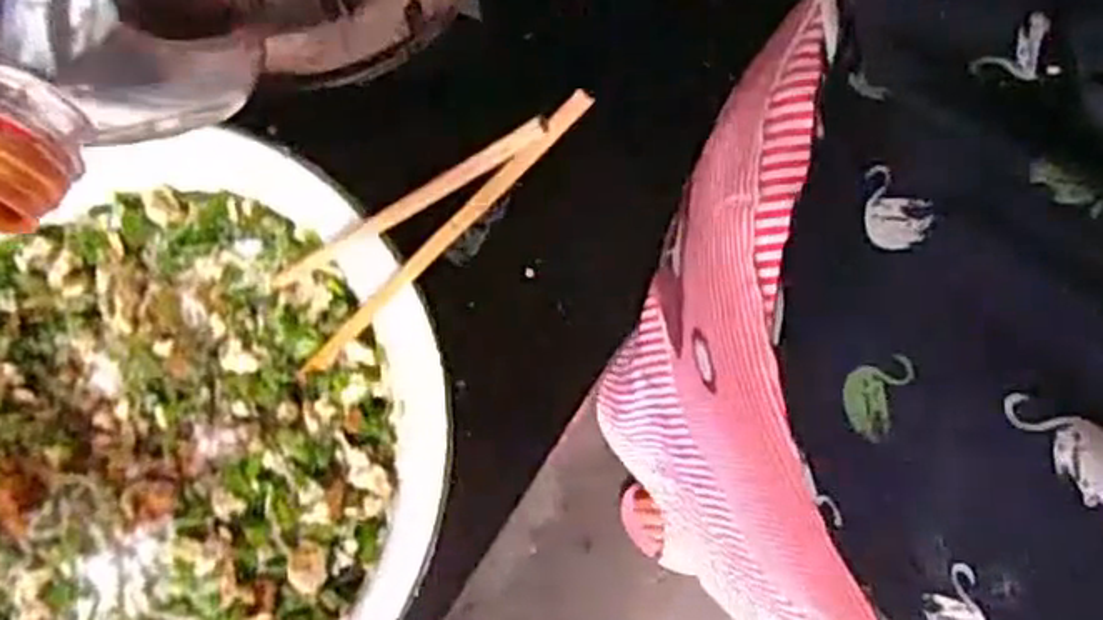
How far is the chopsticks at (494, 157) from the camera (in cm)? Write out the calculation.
Endpoints: (299, 372), (587, 92)
Physical size ≈ 16.4 cm
Apparent size = √((587 − 299)² + (372 − 92)²) = 402 px
Focal length ≈ 1060 px
Distance from the camera = focal length × physical size / apparent size = 1060 × 16.4 / 402 = 43.2 cm
